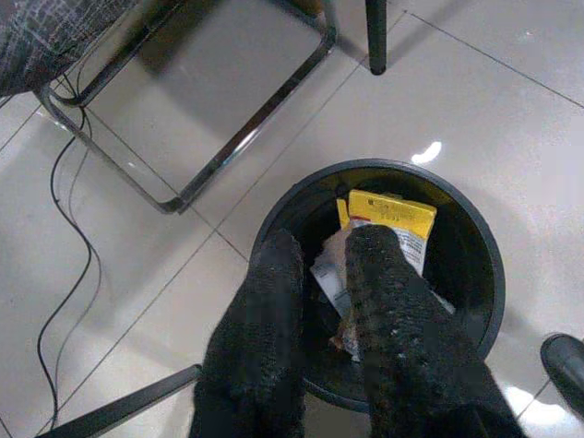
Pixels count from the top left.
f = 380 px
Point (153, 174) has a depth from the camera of 790mm.
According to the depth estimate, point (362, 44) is 739mm from the camera.
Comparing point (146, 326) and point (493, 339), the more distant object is point (146, 326).
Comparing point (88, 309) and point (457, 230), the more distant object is point (88, 309).
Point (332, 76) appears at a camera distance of 741mm.
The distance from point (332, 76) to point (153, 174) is 422mm.
